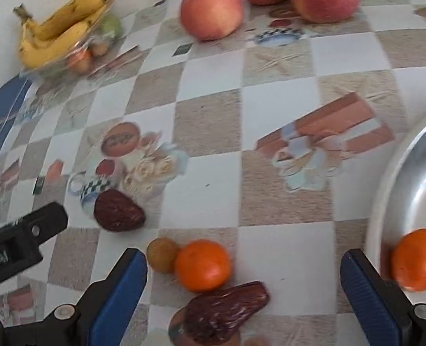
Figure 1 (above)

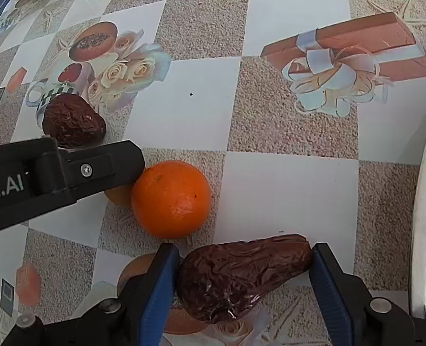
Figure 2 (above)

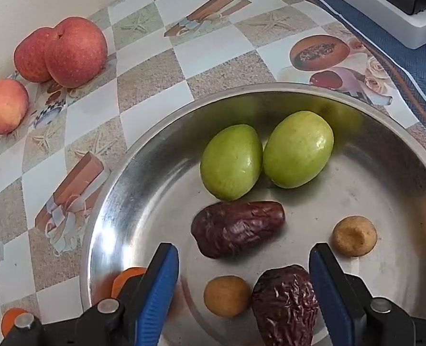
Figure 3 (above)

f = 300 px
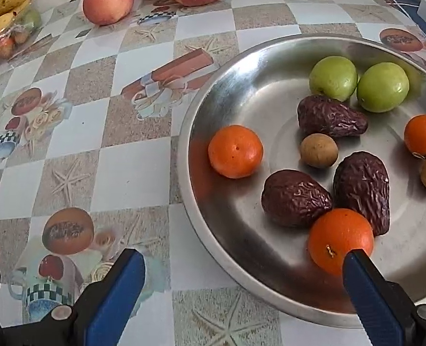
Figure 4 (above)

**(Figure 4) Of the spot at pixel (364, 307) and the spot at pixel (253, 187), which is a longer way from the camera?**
The spot at pixel (253, 187) lies farther out.

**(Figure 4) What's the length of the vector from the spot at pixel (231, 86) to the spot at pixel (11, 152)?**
I'd say 249 mm.

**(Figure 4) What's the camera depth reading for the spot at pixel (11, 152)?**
Close to 270 mm.

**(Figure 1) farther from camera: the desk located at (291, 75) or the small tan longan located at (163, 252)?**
It's the desk.

